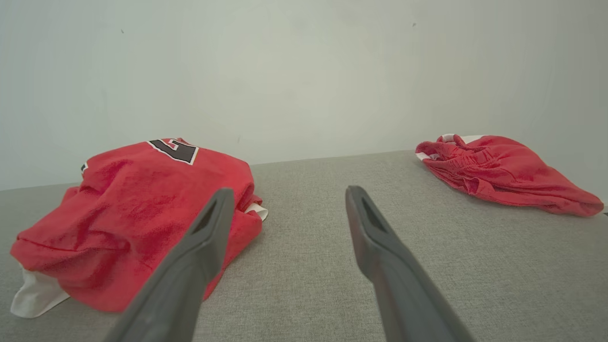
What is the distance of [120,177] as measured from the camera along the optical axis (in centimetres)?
21.3

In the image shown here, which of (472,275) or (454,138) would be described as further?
(454,138)

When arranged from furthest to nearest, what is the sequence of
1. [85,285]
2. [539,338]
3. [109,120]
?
1. [109,120]
2. [85,285]
3. [539,338]

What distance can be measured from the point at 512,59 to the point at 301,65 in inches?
17.49

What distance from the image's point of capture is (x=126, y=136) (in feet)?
2.067

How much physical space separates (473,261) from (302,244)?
15.8 cm

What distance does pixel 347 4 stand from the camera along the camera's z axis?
1.799ft

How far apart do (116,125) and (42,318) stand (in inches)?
19.88

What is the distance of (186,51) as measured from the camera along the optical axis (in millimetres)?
570

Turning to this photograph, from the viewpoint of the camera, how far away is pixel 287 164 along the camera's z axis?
474mm

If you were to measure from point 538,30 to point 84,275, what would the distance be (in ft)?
2.717

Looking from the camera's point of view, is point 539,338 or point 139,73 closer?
point 539,338

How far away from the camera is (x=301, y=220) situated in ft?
1.026

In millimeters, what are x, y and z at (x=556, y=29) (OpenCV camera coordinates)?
(518, -291, 570)

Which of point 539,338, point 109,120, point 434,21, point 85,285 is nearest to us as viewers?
point 539,338

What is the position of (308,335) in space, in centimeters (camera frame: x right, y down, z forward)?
(0.3, 12.0, 19.5)

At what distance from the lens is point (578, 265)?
0.767 feet

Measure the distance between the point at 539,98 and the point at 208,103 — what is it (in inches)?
28.69

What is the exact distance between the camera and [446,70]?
59.6 centimetres

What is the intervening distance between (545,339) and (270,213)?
0.864ft

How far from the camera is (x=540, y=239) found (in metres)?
0.264

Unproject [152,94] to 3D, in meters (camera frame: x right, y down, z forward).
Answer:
(-0.324, -0.163, 0.598)

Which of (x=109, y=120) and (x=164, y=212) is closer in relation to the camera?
(x=164, y=212)
